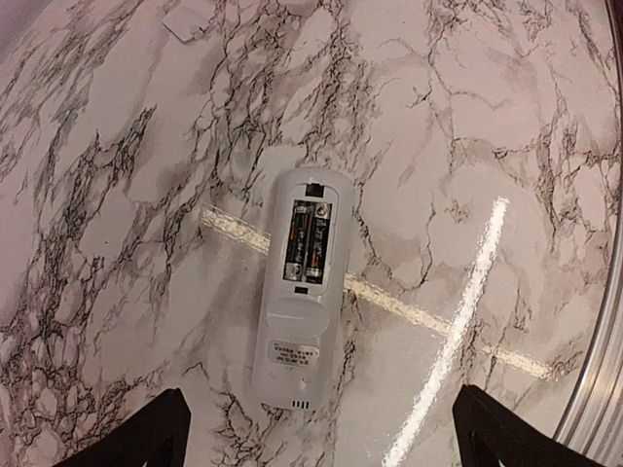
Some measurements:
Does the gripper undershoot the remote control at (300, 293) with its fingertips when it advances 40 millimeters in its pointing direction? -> yep
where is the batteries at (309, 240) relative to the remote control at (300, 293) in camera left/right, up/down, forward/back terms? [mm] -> right by 5 millimeters, up by 28 millimeters, forward by 5 millimeters
